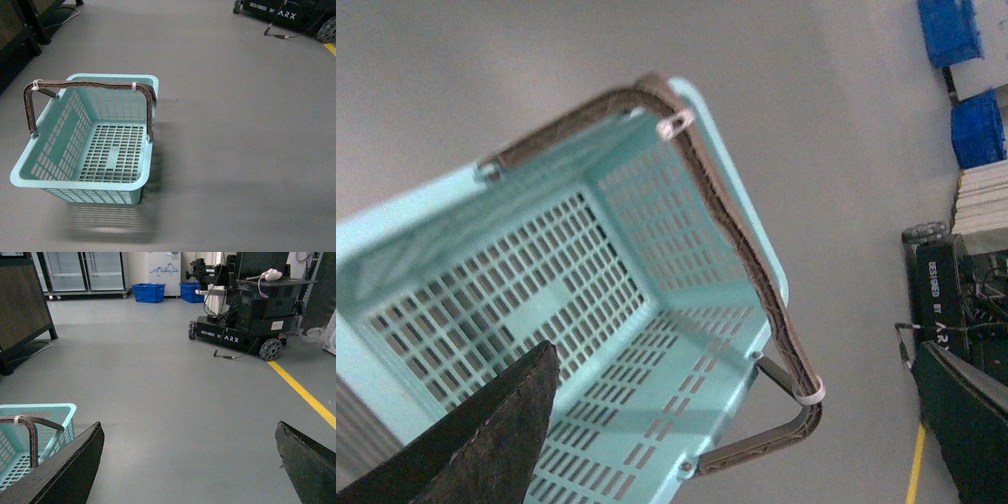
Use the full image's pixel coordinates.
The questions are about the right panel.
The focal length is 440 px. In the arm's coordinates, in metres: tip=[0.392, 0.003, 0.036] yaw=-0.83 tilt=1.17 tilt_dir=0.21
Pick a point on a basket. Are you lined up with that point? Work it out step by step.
Basket: pixel (404, 226)
Where the gripper would land if it went straight down: (381, 404)
Error right in the image ≈ -0.018 m, ignoring height (the point only appears right of the landing spot because of the viewpoint)
Error up in the image ≈ 0.092 m
Image right, in the arm's axes = (cos(yaw), sin(yaw)) = (cos(-0.83), sin(-0.83)) = (0.675, -0.738)
Image up, in the arm's axes = (-sin(yaw), cos(yaw)) = (0.738, 0.675)
Move = error right · image right + error up · image up = -0.018 · (0.675, -0.738) + 0.092 · (0.738, 0.675) = (0.056, 0.075) m
Target = tip + move = (0.392, 0.003) + (0.056, 0.075) = (0.448, 0.078) m
Length of the move = √(0.056² + 0.075²) = 0.094 m
Lined up (within 0.02 m)? 0.094 ≥ 0.02, so no
